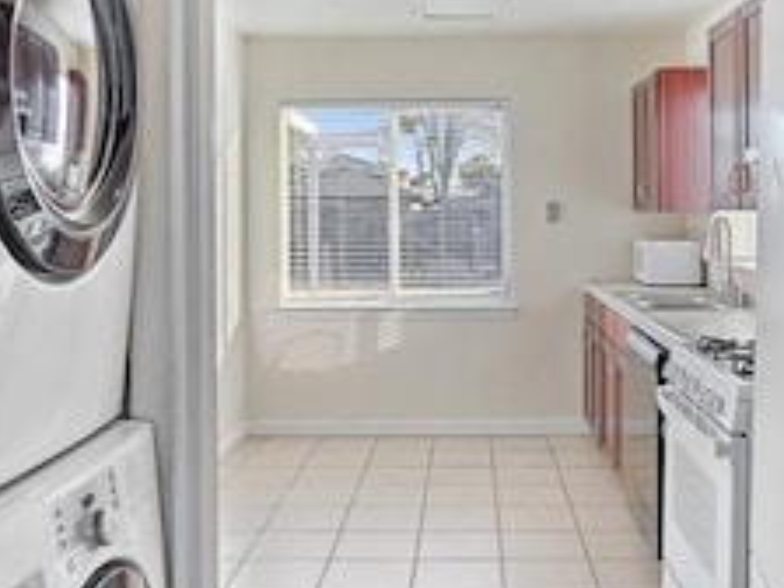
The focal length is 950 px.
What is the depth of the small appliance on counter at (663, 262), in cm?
502.3
